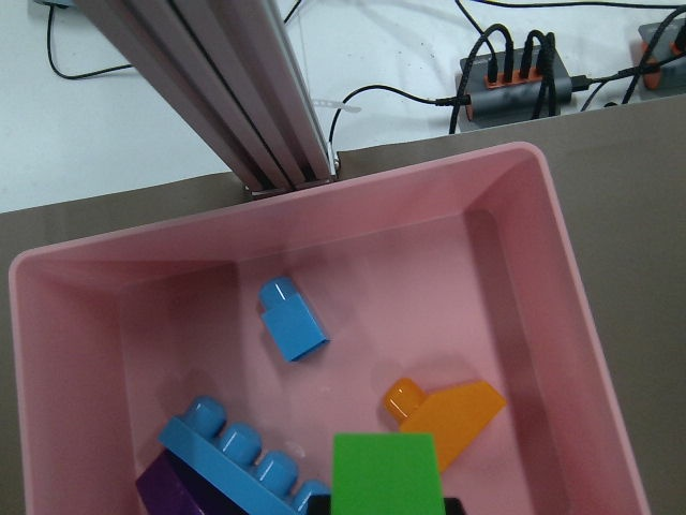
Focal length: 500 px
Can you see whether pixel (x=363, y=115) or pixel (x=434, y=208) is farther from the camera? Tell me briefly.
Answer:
Comparing how far pixel (x=363, y=115) and pixel (x=434, y=208) are from the camera, the farther is pixel (x=363, y=115).
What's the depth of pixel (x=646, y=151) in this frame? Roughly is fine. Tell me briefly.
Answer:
Looking through the camera, pixel (x=646, y=151) is about 0.37 meters away.
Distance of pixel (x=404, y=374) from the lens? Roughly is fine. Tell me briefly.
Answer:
Along the camera's viewing axis, pixel (x=404, y=374) is 0.36 meters out.
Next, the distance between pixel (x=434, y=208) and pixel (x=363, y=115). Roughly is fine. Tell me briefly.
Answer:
The straight-line distance between pixel (x=434, y=208) and pixel (x=363, y=115) is 0.20 meters.
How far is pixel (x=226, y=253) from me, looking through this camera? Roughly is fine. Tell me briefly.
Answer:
From where the picture was taken, pixel (x=226, y=253) is about 0.37 meters away.
